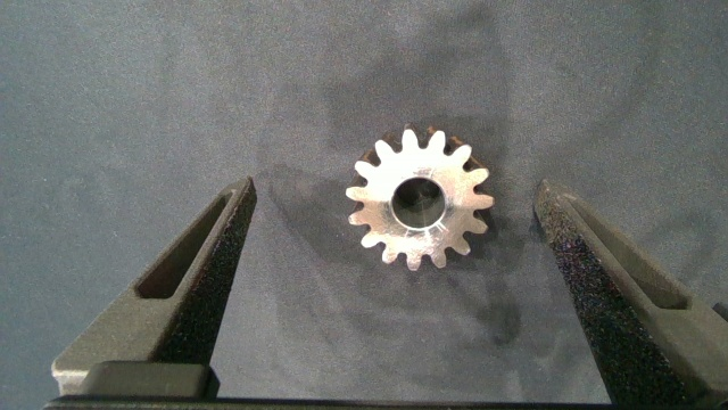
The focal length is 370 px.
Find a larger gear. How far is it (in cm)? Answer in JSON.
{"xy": [418, 197], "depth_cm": 12.0}
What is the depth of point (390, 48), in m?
0.118
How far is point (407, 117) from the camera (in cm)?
12.3
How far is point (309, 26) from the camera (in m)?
0.119
